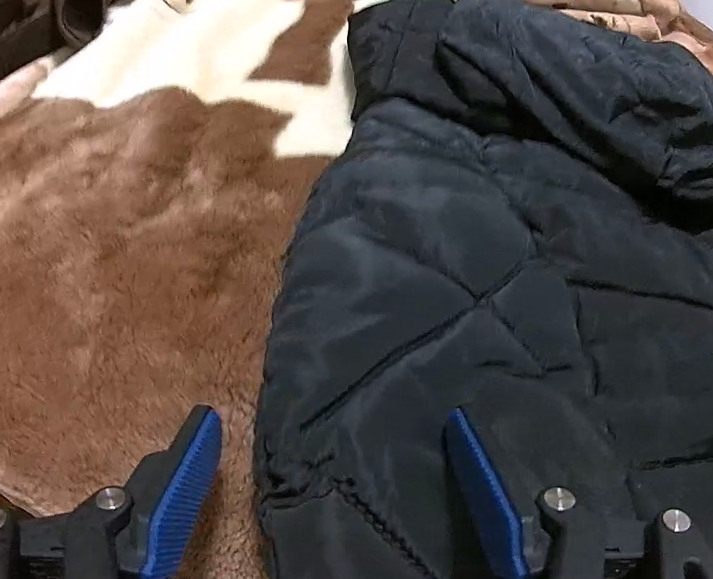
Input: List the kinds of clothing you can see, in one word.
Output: Jacket
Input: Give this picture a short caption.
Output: Gripper over a dark quilted jacket
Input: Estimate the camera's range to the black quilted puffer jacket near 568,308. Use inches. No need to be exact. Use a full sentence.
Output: The image puts the black quilted puffer jacket near 568,308 at a depth of 6 in.
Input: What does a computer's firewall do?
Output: Blocks unwanted network traffic
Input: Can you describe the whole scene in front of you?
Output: A dark quilted jacket is spread out on a fluffy brown and cream blanket. My two gripper fingers, with blue ridged pads, reach in from the bottom of the view. Some other fabric and dark items are partly visible along the top edge.
